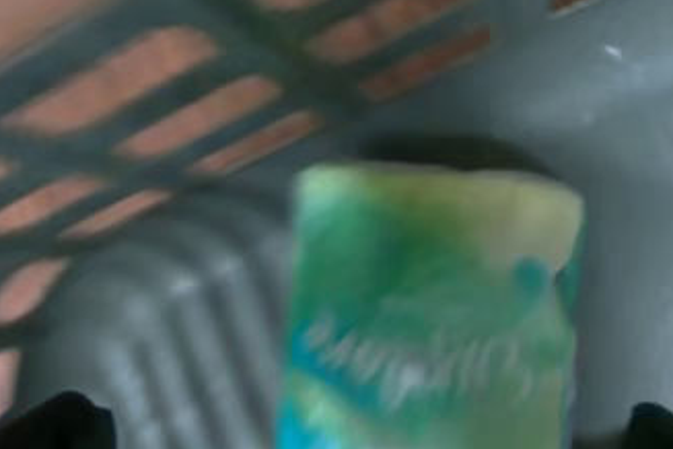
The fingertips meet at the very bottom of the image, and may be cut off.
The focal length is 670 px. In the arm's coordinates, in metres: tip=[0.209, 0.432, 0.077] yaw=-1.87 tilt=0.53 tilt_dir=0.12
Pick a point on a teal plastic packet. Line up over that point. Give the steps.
Teal plastic packet: pixel (433, 340)
Going straight down, the gripper lands at: (388, 390)
Error right in the image ≈ 0.008 m
Error up in the image ≈ 0.010 m
Image right, in the arm's axes = (cos(yaw), sin(yaw)) = (cos(-1.87), sin(-1.87)) = (-0.295, -0.956)
Image up, in the arm's axes = (-sin(yaw), cos(yaw)) = (0.956, -0.295)
Move = error right × image right + error up × image up = 0.008 × (-0.295, -0.956) + 0.010 × (0.956, -0.295) = (0.007, -0.011) m
Target = tip + move = (0.209, 0.432) + (0.007, -0.011) = (0.216, 0.421) m
Length of the move = √(0.007² + (-0.011)²) = 0.013 m
Lined up before moving (within 0.02 m)? 0.013 < 0.02, so yes
